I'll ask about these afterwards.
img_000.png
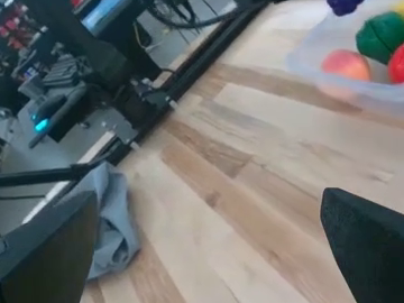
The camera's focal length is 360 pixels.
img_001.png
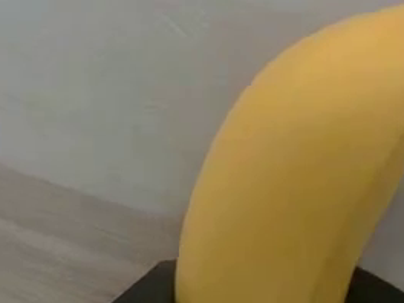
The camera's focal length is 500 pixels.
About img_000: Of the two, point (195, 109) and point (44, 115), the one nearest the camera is point (195, 109).
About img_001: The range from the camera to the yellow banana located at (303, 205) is 79 millimetres.
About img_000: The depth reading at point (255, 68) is 598 millimetres.
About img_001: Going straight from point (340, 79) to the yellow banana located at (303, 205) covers 21 millimetres.
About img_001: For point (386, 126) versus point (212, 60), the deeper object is point (212, 60).
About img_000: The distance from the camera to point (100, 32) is 999 millimetres.
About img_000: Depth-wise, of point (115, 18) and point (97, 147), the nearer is point (97, 147).
